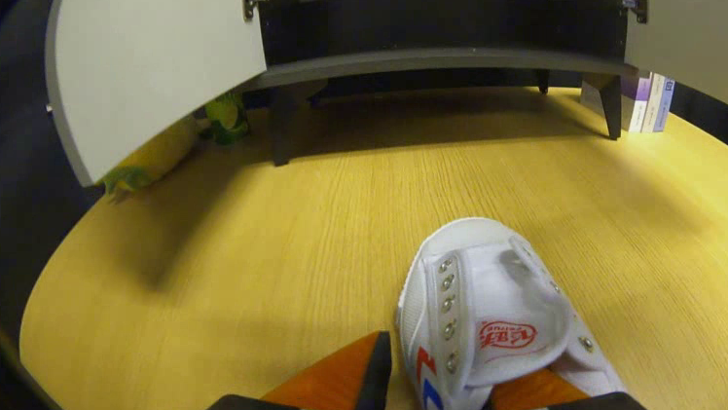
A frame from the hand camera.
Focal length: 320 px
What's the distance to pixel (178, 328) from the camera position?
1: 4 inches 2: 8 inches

2

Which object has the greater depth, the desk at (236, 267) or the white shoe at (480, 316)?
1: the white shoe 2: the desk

2

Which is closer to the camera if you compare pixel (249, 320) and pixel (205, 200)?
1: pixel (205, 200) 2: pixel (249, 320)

2

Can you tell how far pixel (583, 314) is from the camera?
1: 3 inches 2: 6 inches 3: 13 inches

2

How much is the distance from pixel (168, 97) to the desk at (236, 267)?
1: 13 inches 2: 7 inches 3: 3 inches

2

